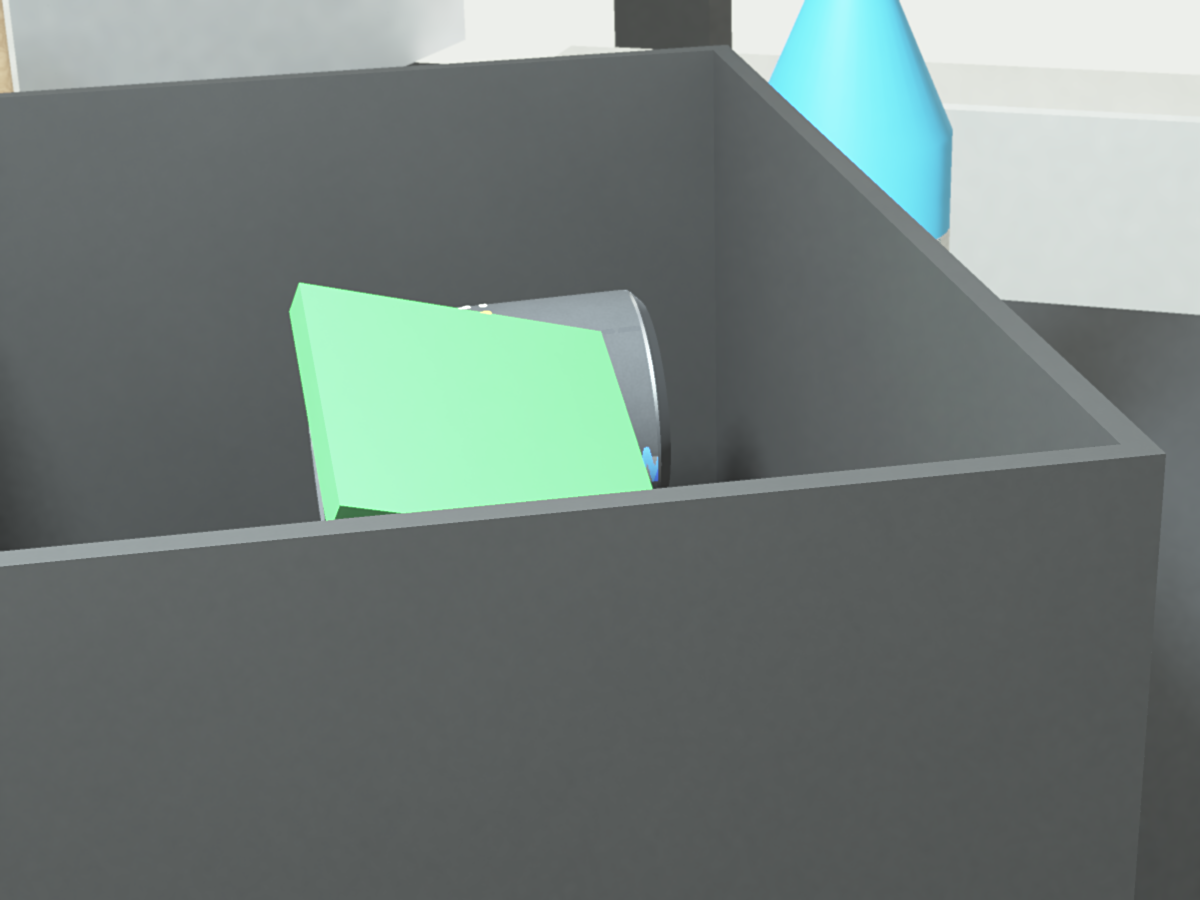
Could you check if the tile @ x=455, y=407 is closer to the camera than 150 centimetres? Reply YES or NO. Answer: YES
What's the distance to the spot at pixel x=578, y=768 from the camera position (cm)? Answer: Somewhere near 48.3 centimetres.
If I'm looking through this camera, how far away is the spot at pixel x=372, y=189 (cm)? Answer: I'd say 83.4 centimetres.
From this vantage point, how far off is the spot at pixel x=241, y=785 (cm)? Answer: Close to 47.1 centimetres.
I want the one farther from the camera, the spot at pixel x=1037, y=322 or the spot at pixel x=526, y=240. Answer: The spot at pixel x=1037, y=322, I'd say.
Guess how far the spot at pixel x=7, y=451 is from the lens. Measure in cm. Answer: 84.7 centimetres.
